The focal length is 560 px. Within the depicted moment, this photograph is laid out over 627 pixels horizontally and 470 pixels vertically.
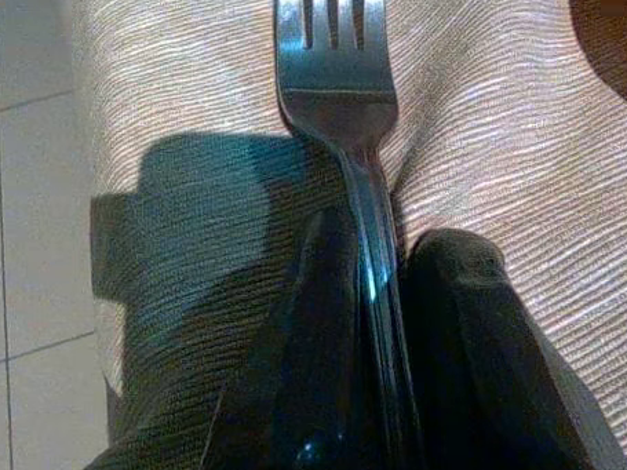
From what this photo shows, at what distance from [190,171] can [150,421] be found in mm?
49

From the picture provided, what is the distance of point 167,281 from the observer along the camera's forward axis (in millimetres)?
106

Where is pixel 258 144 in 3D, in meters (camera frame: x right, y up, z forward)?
(-0.011, 0.019, 0.116)

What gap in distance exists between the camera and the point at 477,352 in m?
0.066

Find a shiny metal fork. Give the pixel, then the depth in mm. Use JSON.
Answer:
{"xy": [339, 50], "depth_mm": 127}

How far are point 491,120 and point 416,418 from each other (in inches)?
2.33

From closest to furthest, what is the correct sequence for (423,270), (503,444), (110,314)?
(503,444) < (423,270) < (110,314)

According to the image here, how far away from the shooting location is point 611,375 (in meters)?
0.087

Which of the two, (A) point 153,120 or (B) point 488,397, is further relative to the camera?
(A) point 153,120

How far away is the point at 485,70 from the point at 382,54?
2.5 centimetres

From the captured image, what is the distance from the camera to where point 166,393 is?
3.79 inches

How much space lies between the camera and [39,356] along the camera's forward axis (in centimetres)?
86.4

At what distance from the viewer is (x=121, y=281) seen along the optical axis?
112mm

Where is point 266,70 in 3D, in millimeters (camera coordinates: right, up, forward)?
(-10, 37, 124)

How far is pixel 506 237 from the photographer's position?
9.9cm

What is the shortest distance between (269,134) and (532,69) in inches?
2.26

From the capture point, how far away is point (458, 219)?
100mm

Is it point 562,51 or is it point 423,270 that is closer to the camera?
point 423,270
